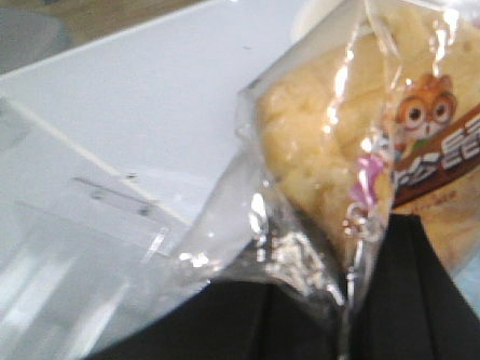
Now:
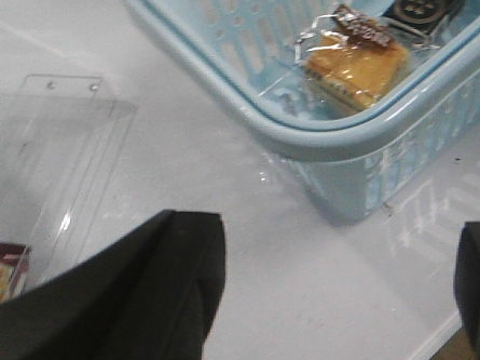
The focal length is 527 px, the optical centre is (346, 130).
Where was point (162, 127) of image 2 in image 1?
hidden
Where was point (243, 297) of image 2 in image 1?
out of view
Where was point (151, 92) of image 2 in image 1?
hidden
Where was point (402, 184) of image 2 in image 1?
out of view
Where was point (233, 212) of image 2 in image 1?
out of view
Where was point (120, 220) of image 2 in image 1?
out of view
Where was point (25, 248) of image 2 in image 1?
out of view
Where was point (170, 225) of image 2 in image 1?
on the gripper
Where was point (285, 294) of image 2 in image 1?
out of view
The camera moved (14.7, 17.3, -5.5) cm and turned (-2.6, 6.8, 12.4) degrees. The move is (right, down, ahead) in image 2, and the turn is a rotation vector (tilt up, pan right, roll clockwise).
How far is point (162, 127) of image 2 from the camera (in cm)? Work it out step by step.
Same point in image 1: hidden, so can't triangulate
Depth by eye ≈ 50.4 cm
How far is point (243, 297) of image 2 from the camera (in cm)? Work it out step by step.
Same point in image 1: out of view, so can't triangulate
Depth by eye ≈ 41.1 cm
